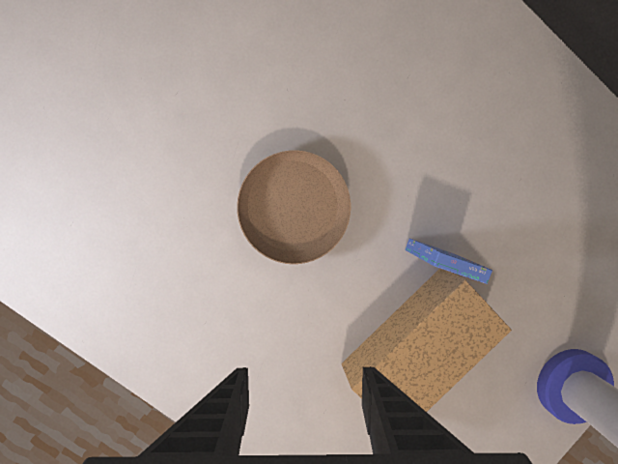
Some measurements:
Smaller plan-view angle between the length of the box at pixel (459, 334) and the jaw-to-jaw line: 44 deg
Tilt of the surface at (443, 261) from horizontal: 0 deg
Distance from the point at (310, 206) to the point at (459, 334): 21 cm
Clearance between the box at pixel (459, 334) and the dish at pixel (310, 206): 11 cm
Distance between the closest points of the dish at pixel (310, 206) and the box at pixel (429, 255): 8 cm
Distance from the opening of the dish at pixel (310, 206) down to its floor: 2 cm
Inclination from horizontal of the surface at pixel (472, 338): 0 deg
